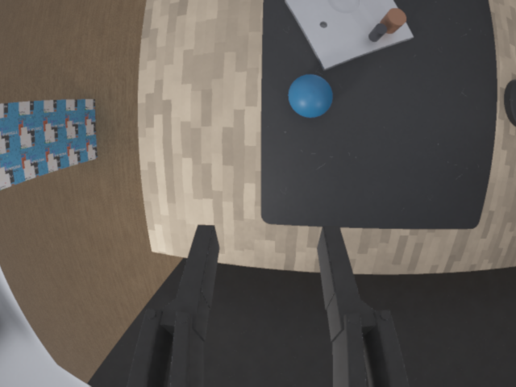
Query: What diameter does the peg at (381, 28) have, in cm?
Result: 1.6
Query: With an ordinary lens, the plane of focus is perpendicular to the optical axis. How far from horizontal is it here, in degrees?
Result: 20
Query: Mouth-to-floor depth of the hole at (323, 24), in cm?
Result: 1.1
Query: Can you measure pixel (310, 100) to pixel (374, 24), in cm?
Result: 15.9
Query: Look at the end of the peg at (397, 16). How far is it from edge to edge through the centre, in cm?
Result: 2.6
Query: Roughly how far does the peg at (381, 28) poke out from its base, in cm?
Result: 3.7
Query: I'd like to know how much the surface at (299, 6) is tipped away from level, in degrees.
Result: 0
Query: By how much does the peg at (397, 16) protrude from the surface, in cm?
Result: 3.8
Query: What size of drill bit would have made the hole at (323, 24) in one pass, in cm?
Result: 1.1
